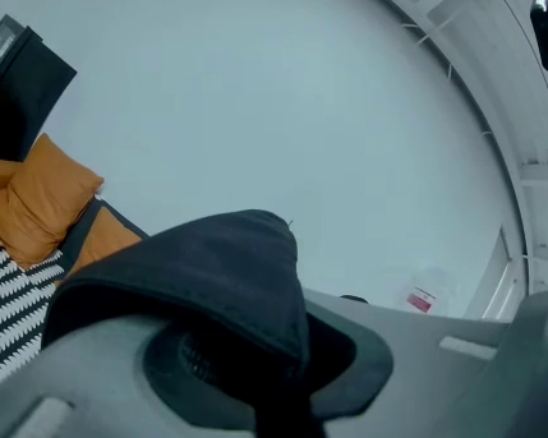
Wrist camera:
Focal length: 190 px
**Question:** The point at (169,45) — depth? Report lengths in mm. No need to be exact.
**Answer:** 625

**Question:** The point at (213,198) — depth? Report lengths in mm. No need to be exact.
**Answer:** 797

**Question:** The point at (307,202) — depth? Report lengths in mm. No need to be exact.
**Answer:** 884

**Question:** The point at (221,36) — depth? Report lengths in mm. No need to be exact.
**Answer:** 672

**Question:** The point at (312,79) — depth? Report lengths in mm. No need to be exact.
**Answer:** 804

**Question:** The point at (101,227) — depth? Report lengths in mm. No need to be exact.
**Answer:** 545

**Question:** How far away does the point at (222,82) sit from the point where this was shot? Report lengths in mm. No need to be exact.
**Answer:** 719

